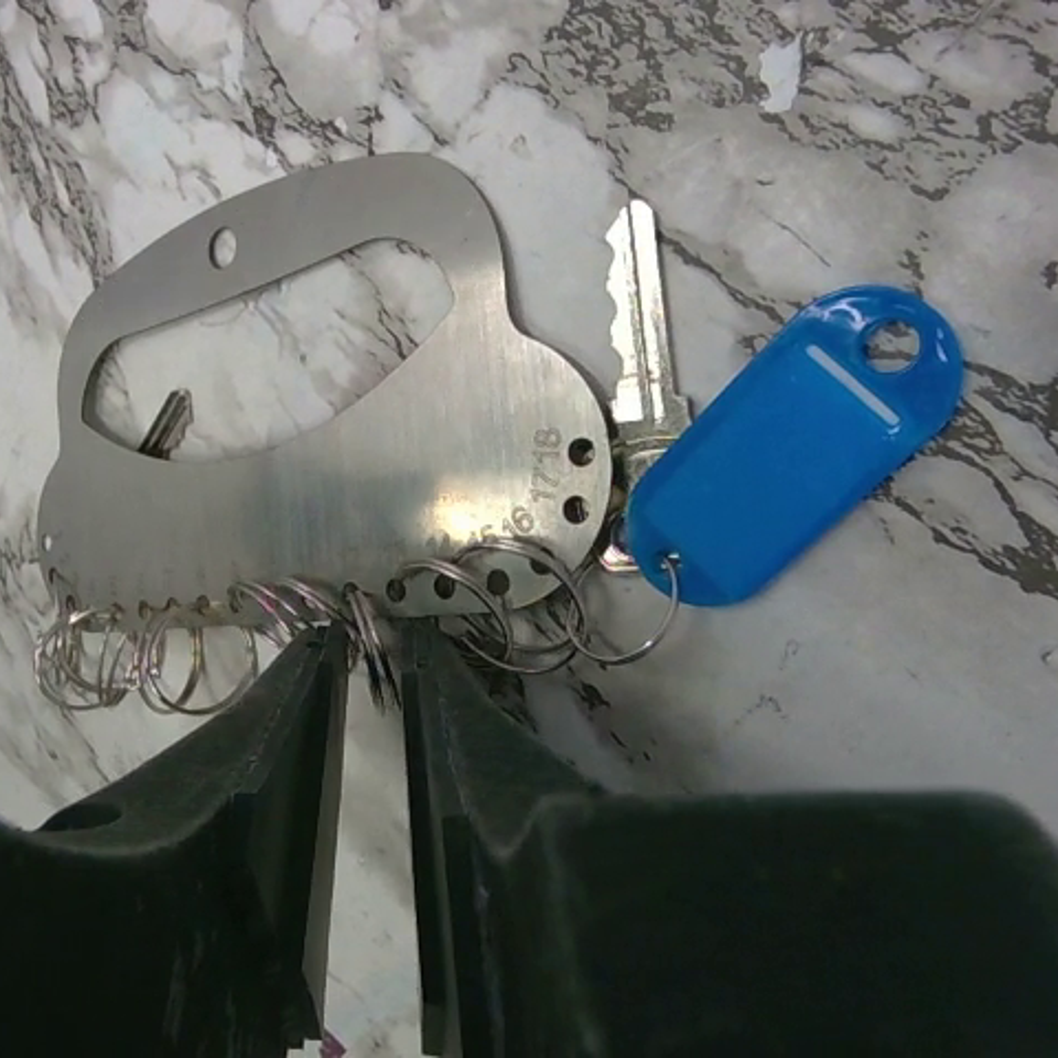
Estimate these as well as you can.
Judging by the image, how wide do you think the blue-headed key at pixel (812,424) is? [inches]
Something like 0.9 in.

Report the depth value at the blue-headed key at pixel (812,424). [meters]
Around 0.109 m.

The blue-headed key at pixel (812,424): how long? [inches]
Around 1.9 in long.

